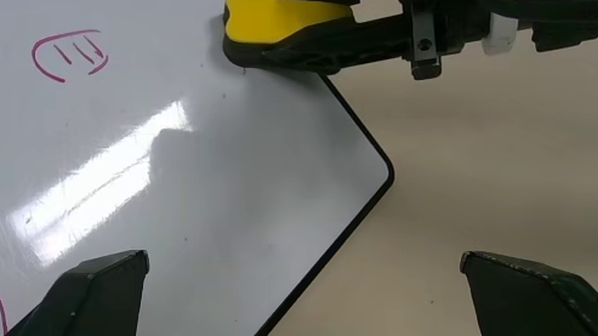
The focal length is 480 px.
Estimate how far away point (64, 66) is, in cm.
20.3
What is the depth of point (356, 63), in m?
0.240
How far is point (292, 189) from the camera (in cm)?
24.8
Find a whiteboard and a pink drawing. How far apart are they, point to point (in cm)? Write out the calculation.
Whiteboard: pixel (72, 121), depth ≈ 19.6 cm
Pink drawing: pixel (64, 43), depth ≈ 20.7 cm
Offset in the image plane ≈ 3.8 cm
Depth offset = 20.7 - 19.6 = 1.1 cm
Distance = √(offset in the image plane² + depth offset²) = √(3.8² + 1.1²) = 4.0 cm
